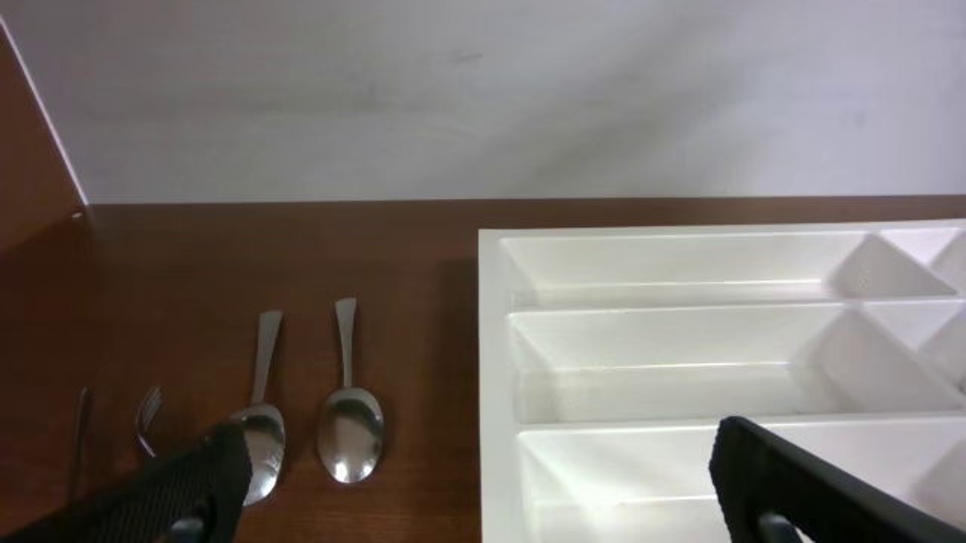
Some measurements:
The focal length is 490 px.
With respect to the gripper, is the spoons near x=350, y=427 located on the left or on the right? left
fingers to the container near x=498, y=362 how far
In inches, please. 7.8
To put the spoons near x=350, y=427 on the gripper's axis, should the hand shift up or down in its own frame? down
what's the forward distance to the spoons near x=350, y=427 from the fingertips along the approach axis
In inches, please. 6.1
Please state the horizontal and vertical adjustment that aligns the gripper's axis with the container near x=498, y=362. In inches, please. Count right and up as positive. [0.3, -4.1]
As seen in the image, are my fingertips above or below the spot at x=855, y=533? above
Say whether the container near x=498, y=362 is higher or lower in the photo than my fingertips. higher
